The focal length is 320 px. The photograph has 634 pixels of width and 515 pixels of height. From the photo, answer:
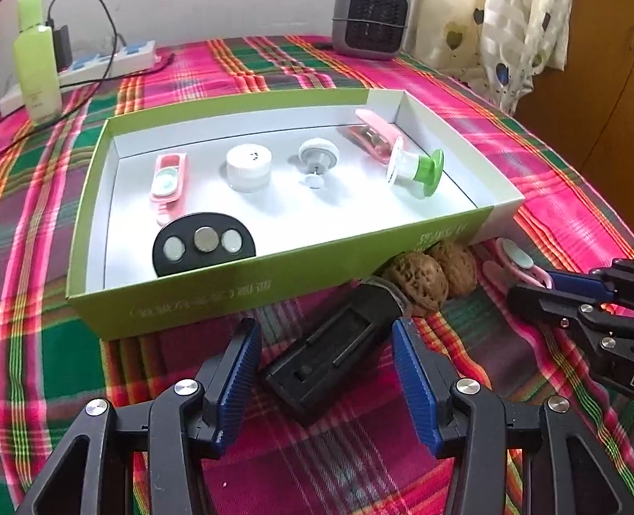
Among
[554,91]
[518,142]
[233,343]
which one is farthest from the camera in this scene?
[554,91]

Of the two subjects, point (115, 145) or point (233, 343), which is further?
point (115, 145)

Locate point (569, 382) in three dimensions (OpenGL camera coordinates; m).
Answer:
(0.139, -0.072, -0.126)

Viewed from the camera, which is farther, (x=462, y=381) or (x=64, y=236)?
(x=64, y=236)

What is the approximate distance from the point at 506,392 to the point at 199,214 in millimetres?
166

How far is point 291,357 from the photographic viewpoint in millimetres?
113

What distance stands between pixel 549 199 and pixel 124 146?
35.8cm

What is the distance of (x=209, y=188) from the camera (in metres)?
0.183

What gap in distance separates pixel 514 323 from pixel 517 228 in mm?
87

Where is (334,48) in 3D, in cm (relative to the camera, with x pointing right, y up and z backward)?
(2.4, 31.9, -41.0)

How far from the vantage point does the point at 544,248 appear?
0.192 meters

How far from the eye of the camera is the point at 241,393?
0.090 metres

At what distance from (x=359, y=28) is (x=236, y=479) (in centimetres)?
51.0

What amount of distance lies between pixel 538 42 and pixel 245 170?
1002 millimetres

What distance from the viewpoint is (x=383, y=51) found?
16.16 inches

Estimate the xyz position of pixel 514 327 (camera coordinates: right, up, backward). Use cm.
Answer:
(10.8, -3.9, -14.7)

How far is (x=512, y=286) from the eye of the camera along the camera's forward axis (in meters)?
0.152

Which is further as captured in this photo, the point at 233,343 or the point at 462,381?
the point at 233,343

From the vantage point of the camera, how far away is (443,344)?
0.138m

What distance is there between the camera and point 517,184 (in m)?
0.240

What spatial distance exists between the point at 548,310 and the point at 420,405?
0.325 ft

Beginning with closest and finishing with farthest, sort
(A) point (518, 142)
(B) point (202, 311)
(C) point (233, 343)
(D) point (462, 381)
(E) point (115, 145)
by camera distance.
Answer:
1. (D) point (462, 381)
2. (C) point (233, 343)
3. (B) point (202, 311)
4. (E) point (115, 145)
5. (A) point (518, 142)

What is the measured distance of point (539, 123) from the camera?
80.1 cm
